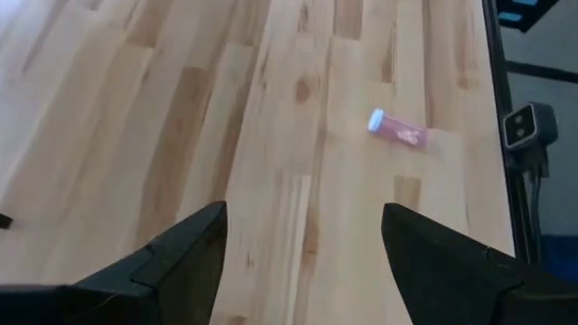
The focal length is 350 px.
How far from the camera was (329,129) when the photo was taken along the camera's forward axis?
0.416 meters

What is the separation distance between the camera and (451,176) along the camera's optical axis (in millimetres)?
409

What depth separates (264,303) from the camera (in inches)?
13.22

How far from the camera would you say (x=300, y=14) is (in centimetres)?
47.9

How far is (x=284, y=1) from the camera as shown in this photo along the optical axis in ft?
1.596

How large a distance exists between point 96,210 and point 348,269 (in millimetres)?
268

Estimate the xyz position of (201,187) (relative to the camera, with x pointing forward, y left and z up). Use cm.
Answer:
(37.3, 9.5, -2.7)

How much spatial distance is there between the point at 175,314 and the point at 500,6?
846 millimetres

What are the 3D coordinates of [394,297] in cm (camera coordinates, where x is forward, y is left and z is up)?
(35.0, -10.6, -13.6)

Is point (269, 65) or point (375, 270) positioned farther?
point (269, 65)

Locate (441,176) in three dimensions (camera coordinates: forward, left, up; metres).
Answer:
(0.407, -0.178, -0.016)

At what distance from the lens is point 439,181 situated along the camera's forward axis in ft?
1.328

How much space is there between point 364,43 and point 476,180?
227mm

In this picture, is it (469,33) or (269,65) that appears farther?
(469,33)

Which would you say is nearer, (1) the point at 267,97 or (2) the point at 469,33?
(1) the point at 267,97

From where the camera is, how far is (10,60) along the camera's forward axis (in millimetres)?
404

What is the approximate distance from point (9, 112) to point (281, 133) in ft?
1.021

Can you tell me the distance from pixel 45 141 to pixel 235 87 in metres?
0.222

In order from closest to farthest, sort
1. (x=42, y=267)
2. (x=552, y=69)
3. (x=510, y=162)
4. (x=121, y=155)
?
(x=42, y=267), (x=121, y=155), (x=510, y=162), (x=552, y=69)

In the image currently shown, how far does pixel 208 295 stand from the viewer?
8.5cm

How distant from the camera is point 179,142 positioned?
38.9cm

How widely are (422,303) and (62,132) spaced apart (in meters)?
0.415

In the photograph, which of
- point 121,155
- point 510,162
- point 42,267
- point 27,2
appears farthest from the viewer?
point 27,2
